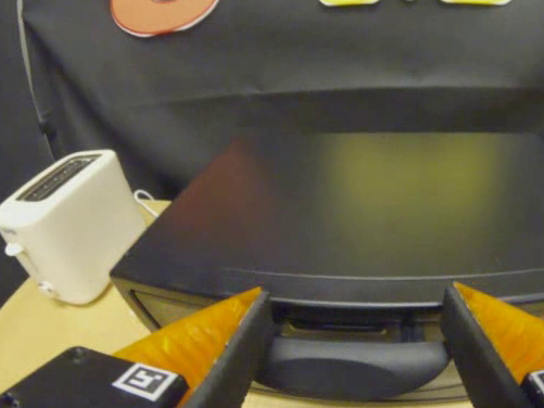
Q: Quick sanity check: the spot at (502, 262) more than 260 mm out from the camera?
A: No
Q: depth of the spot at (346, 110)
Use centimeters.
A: ~59 cm
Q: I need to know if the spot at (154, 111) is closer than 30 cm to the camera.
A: No
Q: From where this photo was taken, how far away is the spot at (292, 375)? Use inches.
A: ~6 in
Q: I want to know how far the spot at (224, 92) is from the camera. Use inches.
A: ~25 in
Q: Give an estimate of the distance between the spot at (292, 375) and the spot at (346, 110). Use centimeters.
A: ~54 cm
